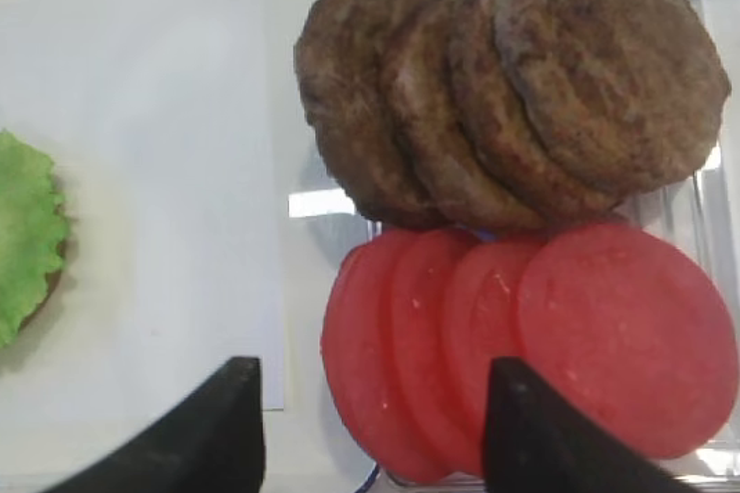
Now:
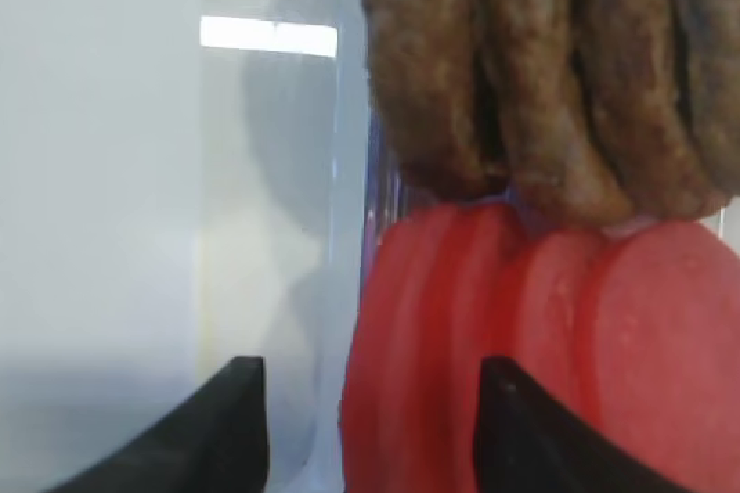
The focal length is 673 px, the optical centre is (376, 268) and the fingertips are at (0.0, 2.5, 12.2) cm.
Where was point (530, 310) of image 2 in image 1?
[465, 296]
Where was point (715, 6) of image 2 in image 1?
[526, 76]
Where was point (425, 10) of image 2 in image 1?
[336, 116]
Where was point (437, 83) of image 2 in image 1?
[356, 154]
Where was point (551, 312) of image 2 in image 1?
[488, 296]
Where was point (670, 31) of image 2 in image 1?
[509, 96]
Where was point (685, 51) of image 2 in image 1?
[524, 106]
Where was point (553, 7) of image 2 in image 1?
[426, 100]
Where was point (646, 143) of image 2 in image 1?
[513, 167]
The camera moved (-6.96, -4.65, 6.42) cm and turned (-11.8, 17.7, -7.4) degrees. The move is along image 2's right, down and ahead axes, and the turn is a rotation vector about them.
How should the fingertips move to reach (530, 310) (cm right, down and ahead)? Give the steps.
Match in image 1: (465, 296)
Lens distortion: small
Corrected for the turn = (465, 296) rotated by (11.8, -17.7, 7.4) degrees = (260, 153)
Disparity in x = 260 − 530 = -270 px
Pixels from centre = 260 − 376 = -116 px
Depth = (focal length × move right − pixels from centre × move ahead) / disparity = (673 × (-6.96) − (-116) × 6.42) / (-270) = (-4684.08 − (-744.72)) / (-270) = -3939.36 / (-270) = 14.6 cm
Right of the camera = (x − centre x) × depth / focal length = (530 − 376) × 14.6 / 673 = 3.3 cm
Down from the camera = (y − centre y) × depth / focal length = (310 − 268) × 14.6 / 673 = 0.9 cm
Offset = (right, down, depth) − fingertips = (3.3, 0.9, 14.6) − (0.0, 2.5, 12.2) = (3.3, -1.6, 2.4) cm
Between the fingers? no
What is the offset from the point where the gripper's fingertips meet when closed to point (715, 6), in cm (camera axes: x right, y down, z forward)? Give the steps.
Match in image 1: (526, 76)
Lens distortion: small
Corrected for the turn = (526, 76) rotated by (11.8, -17.7, 7.4) degrees = (353, -69)
Disparity in x = 353 − 715 = -362 px
Pixels from centre = 353 − 376 = -23 px
Depth = (focal length × move right − pixels from centre × move ahead) / disparity = (673 × (-6.96) − (-23) × 6.42) / (-362) = (-4684.08 − (-147.66)) / (-362) = -4536.42 / (-362) = 12.5 cm
Right of the camera = (x − centre x) × depth / focal length = (715 − 376) × 12.5 / 673 = 6.3 cm
Down from the camera = (y − centre y) × depth / focal length = (6 − 268) × 12.5 / 673 = -4.9 cm
Offset = (right, down, depth) − fingertips = (6.3, -4.9, 12.5) − (0.0, 2.5, 12.2) = (6.3, -7.4, 0.3) cm
Between the fingers? no
